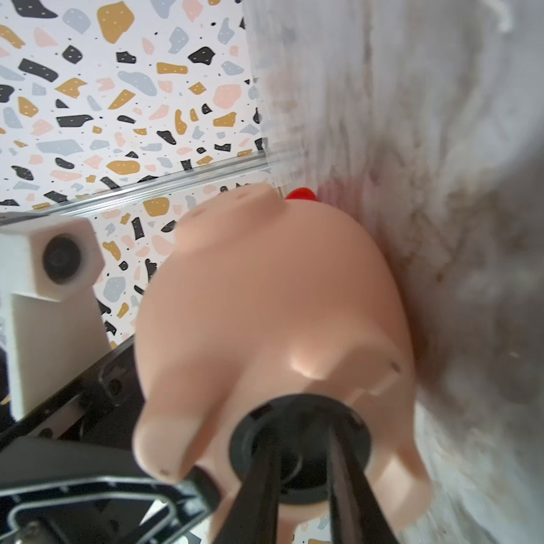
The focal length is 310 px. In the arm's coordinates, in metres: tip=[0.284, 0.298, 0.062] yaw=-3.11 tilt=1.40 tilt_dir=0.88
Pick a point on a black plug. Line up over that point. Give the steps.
Black plug: at (299, 442)
Going straight down, the gripper lands at: (305, 444)
Error right in the image ≈ -0.002 m
Error up in the image ≈ 0.006 m
Image right, in the arm's axes = (cos(yaw), sin(yaw)) = (cos(-3.11), sin(-3.11)) = (-1.000, -0.032)
Image up, in the arm's axes = (-sin(yaw), cos(yaw)) = (0.032, -1.000)
Move = error right * image right + error up * image up = -0.002 * (-1.000, -0.032) + 0.006 * (0.032, -1.000) = (0.002, -0.006) m
Goal = tip + move = (0.284, 0.298) + (0.002, -0.006) = (0.286, 0.292) m
Length of the move = sqrt(0.002^2 + (-0.006)^2) = 0.006 m
Lined up already (within 0.02 m)? 0.006 < 0.02, so yes
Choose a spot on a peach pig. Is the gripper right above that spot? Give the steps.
Peach pig: at (275, 306)
Going straight down, the gripper lands at: (305, 444)
Error right in the image ≈ -0.037 m
Error up in the image ≈ 0.023 m
Image right, in the arm's axes = (cos(yaw), sin(yaw)) = (cos(-3.11), sin(-3.11)) = (-1.000, -0.032)
Image up, in the arm's axes = (-sin(yaw), cos(yaw)) = (0.032, -1.000)
Move = error right * image right + error up * image up = -0.037 * (-1.000, -0.032) + 0.023 * (0.032, -1.000) = (0.038, -0.022) m
Goal = tip + move = (0.284, 0.298) + (0.038, -0.022) = (0.322, 0.276) m
Length of the move = sqrt(0.038^2 + (-0.022)^2) = 0.044 m
Lined up (within 0.02 m)? 0.044 >= 0.02, so no
